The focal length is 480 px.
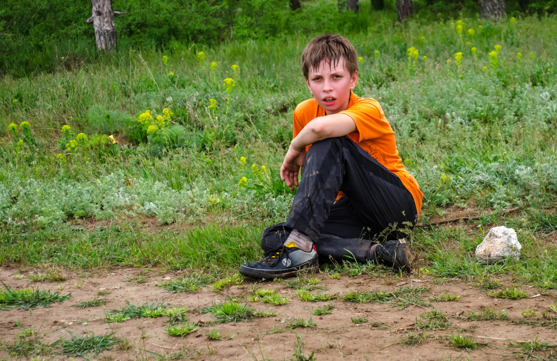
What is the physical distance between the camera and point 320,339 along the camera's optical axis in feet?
7.11

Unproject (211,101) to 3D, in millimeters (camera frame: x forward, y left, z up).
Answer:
(6246, 874, 1035)

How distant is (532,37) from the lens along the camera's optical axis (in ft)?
27.4

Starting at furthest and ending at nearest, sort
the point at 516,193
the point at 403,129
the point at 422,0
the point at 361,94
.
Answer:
1. the point at 422,0
2. the point at 361,94
3. the point at 403,129
4. the point at 516,193

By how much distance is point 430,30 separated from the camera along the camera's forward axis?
33.2 ft

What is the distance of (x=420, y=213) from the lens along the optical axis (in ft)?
12.9

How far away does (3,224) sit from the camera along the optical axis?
14.4 ft

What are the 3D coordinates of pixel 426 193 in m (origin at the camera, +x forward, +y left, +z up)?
(4.13, -1.28, -0.11)

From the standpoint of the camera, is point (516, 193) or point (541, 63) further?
point (541, 63)

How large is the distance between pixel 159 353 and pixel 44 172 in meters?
4.43

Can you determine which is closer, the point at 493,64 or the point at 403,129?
the point at 403,129

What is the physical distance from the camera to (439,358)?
190 centimetres

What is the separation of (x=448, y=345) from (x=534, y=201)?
2133mm

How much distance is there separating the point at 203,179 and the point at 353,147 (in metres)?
2.53

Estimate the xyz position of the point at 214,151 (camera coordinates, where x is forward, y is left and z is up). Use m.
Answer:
(5.84, 0.79, 0.35)

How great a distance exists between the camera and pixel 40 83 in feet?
25.8

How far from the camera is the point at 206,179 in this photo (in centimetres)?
530

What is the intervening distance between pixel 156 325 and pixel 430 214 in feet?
7.95

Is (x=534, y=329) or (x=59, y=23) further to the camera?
(x=59, y=23)

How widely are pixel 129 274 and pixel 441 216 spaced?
2.49 m

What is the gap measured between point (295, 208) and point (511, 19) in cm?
900

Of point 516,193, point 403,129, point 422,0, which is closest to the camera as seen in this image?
point 516,193

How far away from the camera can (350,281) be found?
2.99 metres
